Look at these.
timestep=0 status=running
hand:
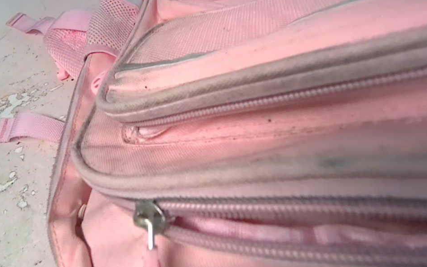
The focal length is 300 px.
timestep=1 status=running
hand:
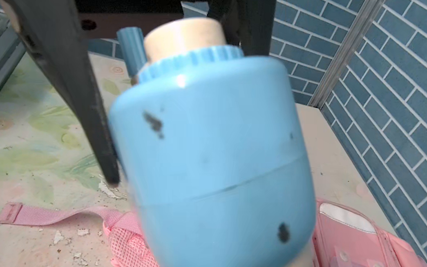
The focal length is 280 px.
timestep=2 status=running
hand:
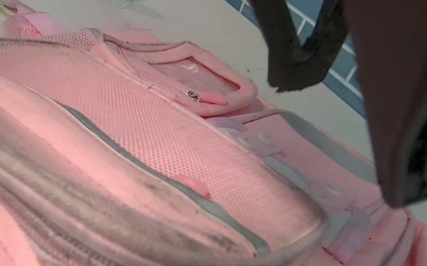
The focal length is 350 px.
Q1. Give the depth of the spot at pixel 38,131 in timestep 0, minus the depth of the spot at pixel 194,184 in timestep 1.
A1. 204mm

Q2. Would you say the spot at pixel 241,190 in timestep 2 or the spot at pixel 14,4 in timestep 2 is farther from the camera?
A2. the spot at pixel 14,4 in timestep 2

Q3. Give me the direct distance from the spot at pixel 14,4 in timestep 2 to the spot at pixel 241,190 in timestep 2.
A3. 448mm

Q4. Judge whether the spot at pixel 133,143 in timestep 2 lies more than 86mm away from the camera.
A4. yes

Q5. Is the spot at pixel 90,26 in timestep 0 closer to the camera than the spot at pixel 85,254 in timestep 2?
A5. no

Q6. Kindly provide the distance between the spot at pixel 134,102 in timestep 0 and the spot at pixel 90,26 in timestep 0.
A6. 175mm

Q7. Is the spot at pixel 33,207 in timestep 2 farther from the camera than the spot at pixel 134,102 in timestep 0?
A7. no

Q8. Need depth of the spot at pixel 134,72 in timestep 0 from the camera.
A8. 147mm

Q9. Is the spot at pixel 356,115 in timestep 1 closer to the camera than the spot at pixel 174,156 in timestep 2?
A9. no

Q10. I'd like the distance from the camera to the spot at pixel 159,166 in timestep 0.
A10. 114mm

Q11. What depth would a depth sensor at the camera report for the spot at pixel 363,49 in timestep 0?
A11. 105mm

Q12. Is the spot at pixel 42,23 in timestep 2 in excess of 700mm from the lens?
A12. no

